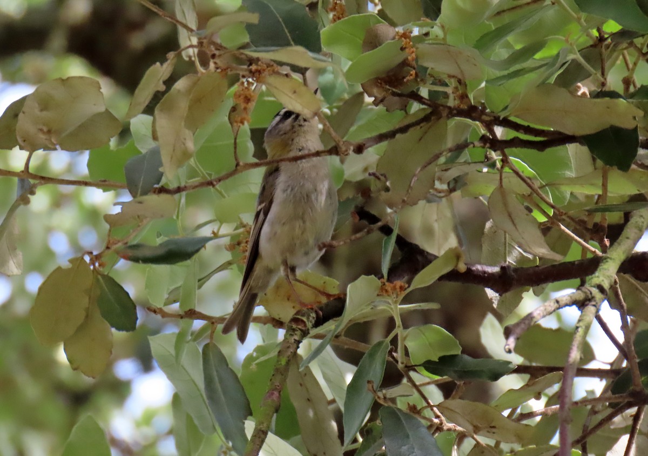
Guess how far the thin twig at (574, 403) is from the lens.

About 29.6 centimeters.

